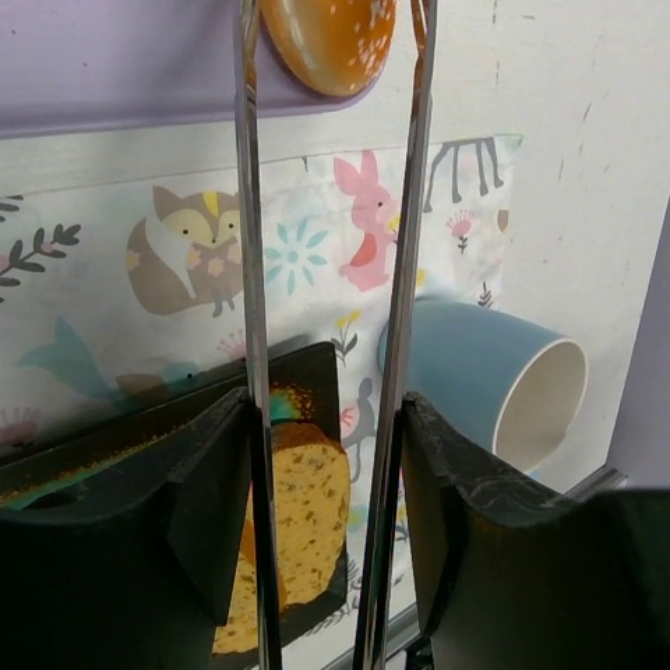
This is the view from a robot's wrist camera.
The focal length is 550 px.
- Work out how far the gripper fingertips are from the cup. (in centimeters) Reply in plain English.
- Looks like 14.4 centimeters.
